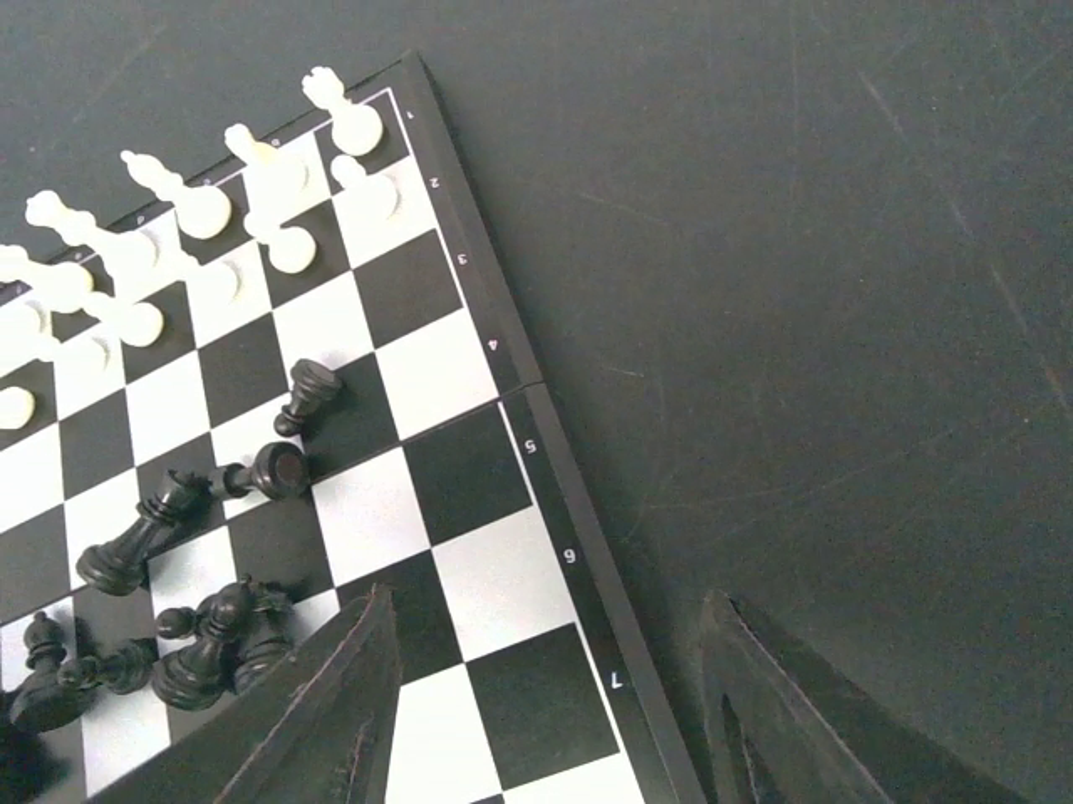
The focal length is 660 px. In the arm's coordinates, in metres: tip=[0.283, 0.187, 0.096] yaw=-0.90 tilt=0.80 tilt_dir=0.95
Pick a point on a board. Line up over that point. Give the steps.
Board: pixel (445, 498)
Going straight down, the gripper lands at: (627, 623)
Error right in the picture ≈ -0.049 m
Error up in the picture ≈ 0.033 m
Picture right, in the arm's axes = (cos(yaw), sin(yaw)) = (cos(-0.90), sin(-0.90)) = (0.622, -0.783)
Picture up, in the arm's axes = (-sin(yaw), cos(yaw)) = (0.783, 0.622)
Move = error right × picture right + error up × picture up = -0.049 × (0.622, -0.783) + 0.033 × (0.783, 0.622) = (-0.005, 0.059) m
New position = tip + move = (0.283, 0.187) + (-0.005, 0.059) = (0.278, 0.246) m
Length of the move = √((-0.005)² + 0.059²) = 0.059 m
Already lined up (within 0.02 m)? 0.059 ≥ 0.02, so no
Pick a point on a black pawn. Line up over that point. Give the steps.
Black pawn: pixel (319, 384)
Going straight down, the gripper lands at: (627, 623)
Error right in the picture ≈ -0.086 m
Error up in the picture ≈ 0.067 m
Picture right, in the arm's axes = (cos(yaw), sin(yaw)) = (cos(-0.90), sin(-0.90)) = (0.622, -0.783)
Picture up, in the arm's axes = (-sin(yaw), cos(yaw)) = (0.783, 0.622)
Move = error right × picture right + error up × picture up = -0.086 × (0.622, -0.783) + 0.067 × (0.783, 0.622) = (-0.001, 0.109) m
New position = tip + move = (0.283, 0.187) + (-0.001, 0.109) = (0.282, 0.296) m
Length of the move = √((-0.001)² + 0.109²) = 0.109 m
Already lined up (within 0.02 m)? 0.109 ≥ 0.02, so no
